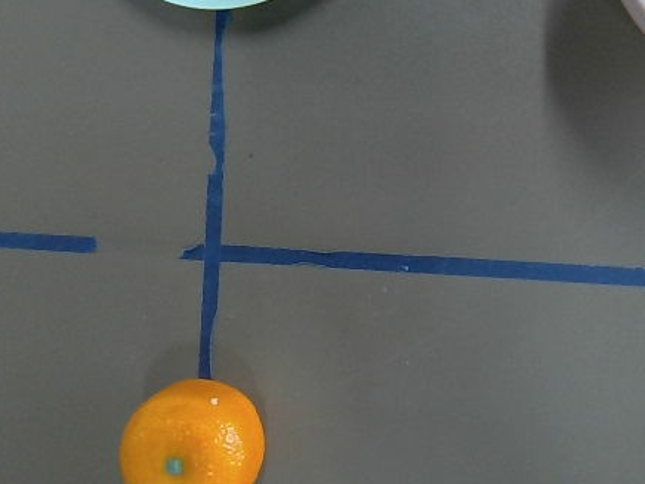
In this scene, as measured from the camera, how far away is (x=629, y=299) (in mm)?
359

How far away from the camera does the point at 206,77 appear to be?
0.402 m

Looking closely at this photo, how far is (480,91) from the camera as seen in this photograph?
370 millimetres

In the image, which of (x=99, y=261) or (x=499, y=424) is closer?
(x=499, y=424)

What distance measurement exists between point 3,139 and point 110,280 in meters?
0.110

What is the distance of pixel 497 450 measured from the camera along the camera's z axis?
0.377 meters

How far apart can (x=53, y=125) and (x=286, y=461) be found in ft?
0.802

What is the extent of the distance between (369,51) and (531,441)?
23.5 centimetres

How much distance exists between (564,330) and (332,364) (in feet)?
0.429

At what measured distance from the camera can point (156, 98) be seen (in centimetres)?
40.9

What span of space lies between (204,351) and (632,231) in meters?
0.251

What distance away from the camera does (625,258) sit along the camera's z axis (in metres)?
0.359

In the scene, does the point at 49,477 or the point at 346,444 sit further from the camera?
the point at 49,477

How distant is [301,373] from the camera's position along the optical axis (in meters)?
0.398

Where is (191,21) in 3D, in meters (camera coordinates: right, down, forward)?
(-0.077, -0.130, 0.402)

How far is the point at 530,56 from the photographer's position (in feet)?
1.195

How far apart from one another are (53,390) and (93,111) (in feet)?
0.562

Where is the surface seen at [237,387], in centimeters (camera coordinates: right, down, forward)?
(-4.9, 8.5, 40.6)

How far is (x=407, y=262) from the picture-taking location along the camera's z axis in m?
0.382

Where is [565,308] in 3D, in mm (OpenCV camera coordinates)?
(132, 36, 366)

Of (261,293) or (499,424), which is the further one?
(261,293)
